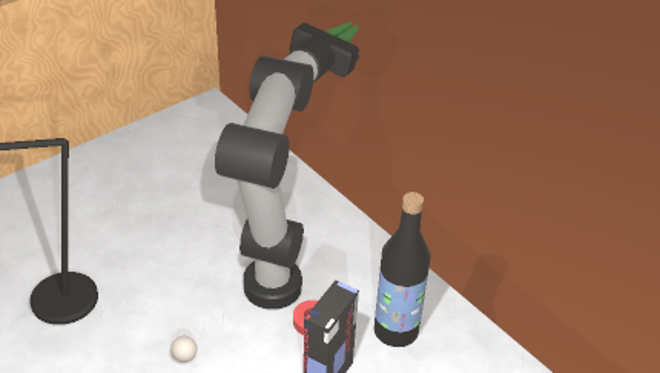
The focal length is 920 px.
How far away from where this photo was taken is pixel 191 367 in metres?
1.494

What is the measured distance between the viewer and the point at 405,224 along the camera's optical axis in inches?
54.82

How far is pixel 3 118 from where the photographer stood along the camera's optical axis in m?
1.766

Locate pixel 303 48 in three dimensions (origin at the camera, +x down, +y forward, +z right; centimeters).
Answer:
(-23.7, 159.5, -4.7)

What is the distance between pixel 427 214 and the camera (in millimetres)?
2855

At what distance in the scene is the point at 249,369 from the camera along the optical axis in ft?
4.912

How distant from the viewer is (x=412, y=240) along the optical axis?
4.617 feet

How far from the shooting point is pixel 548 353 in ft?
8.077

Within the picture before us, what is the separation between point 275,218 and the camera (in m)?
1.448

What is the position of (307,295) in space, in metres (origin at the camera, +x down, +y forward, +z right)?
(0.194, 1.625, -0.040)

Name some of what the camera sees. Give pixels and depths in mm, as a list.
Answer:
- box (329, 339): 1357 mm
